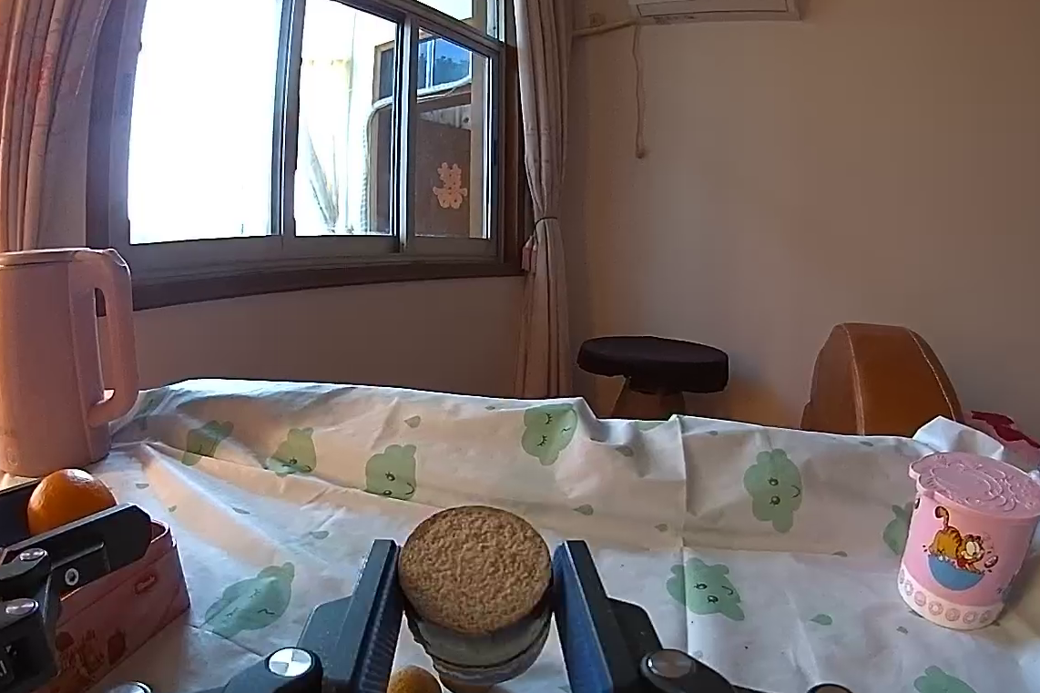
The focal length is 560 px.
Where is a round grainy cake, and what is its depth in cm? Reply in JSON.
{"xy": [474, 565], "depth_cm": 11.0}
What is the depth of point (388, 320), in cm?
183.2
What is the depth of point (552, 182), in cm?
226.4
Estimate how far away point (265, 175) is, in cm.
145.5
